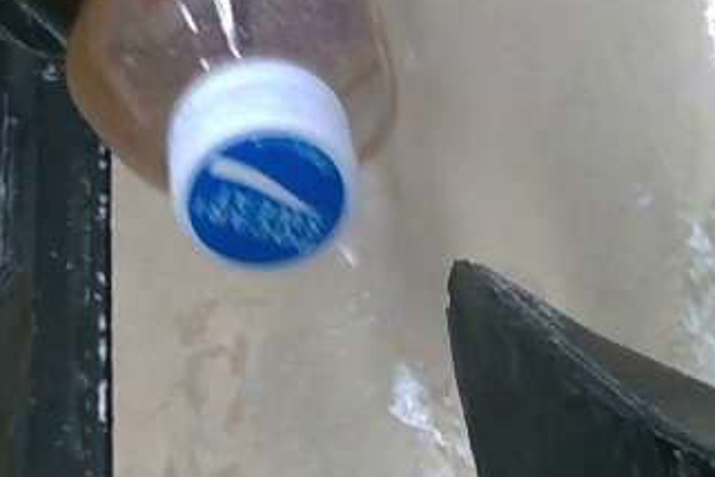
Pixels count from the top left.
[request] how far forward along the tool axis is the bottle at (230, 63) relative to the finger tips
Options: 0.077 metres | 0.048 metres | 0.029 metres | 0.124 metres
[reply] 0.029 metres
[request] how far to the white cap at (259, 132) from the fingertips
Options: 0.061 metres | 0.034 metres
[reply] 0.034 metres
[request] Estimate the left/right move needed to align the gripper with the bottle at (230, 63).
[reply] 0.001 metres left
